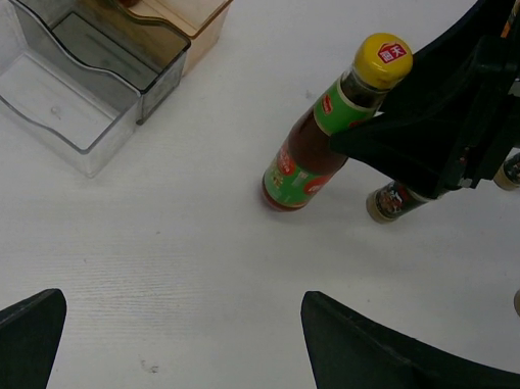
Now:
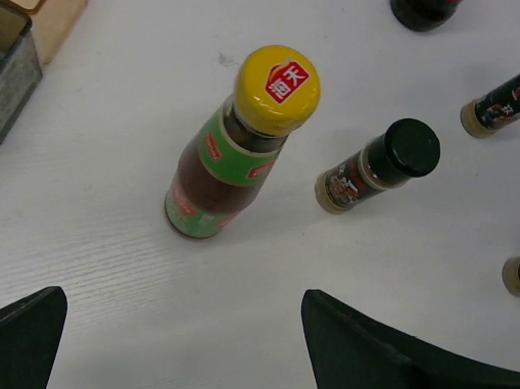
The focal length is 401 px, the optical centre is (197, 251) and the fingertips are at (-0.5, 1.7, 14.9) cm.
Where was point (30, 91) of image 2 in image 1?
[170, 91]
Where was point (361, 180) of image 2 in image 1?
[406, 192]
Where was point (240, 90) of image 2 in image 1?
[359, 57]
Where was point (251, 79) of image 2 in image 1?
[368, 49]
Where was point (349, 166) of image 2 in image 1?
[398, 183]
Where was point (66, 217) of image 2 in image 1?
[179, 183]
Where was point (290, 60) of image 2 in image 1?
[395, 42]
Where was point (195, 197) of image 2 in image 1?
[299, 153]
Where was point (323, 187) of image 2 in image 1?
[373, 199]
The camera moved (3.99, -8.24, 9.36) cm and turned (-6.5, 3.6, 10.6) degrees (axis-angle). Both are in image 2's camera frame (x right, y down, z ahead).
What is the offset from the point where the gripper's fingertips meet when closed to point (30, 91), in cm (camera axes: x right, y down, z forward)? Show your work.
In image 1: (170, 91)
Lens distortion: small
Without the rotation = (170, 91) rotated by (6.5, -3.6, -10.6) degrees = (107, 45)
Parallax in x = 107 - 30 = 77 px
Pixels from centre = 107 - 197 = -90 px
Depth = (focal length * move right - pixels from centre * move ahead) / parallax = (401 * 3.99 - (-90) * 9.36) / 77 = (1599.99 - (-842.4)) / 77 = 2442.39 / 77 = 31.7 cm
Right of the camera ≈ -13.4 cm
Down from the camera ≈ -12.8 cm
Offset = (right, down, depth) - fingertips = (-13.4, -12.8, 31.7) - (-0.5, 1.7, 14.9) = (-12.9, -14.5, 16.8) cm
Between the fingers? no
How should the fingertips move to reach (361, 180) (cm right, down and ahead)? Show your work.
In image 1: (406, 192)
Lens distortion: small
Without the rotation = (406, 192) rotated by (6.5, -3.6, -10.6) degrees = (362, 112)
Parallax in y = 112 - 180 = -68 px
Pixels from centre = 112 - 251 = -139 px
Depth = (focal length * move down - pixels from centre * move ahead) / parallax = (401 * (-8.24) - (-139) * 9.36) / (-68) = (-3304.24 - (-1301.04)) / (-68) = -2003.2 / (-68) = 29.5 cm
Right of the camera = (x - centre x) * depth / focal length = (361 - 197) * 29.5 / 401 = 12.1 cm
Down from the camera = (y - centre y) * depth / focal length = (180 - 251) * 29.5 / 401 = -5.2 cm
Offset = (right, down, depth) - fingertips = (12.1, -5.2, 29.5) - (-0.5, 1.7, 14.9) = (12.6, -6.9, 14.6) cm
Between the fingers? no
